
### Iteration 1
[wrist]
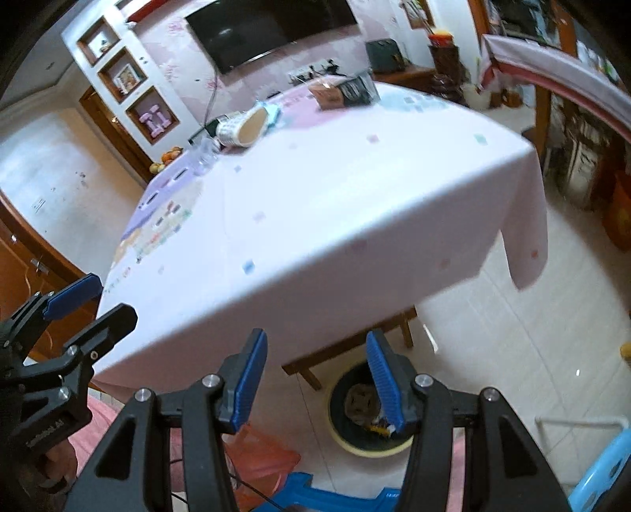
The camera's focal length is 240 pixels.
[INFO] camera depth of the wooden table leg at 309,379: 0.697 metres.

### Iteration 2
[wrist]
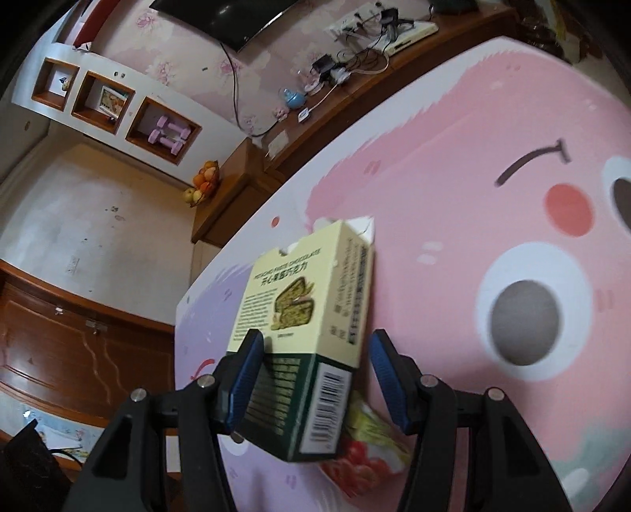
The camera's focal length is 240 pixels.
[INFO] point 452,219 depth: 0.122 metres.
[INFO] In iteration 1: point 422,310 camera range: 0.743 metres.
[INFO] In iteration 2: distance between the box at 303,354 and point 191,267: 2.469 metres.
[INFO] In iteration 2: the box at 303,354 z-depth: 0.096 metres.
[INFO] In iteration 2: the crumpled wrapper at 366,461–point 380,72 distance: 1.121 metres.
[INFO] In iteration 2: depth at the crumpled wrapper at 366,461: 0.089 metres.
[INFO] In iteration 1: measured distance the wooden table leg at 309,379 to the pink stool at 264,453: 0.286 metres.
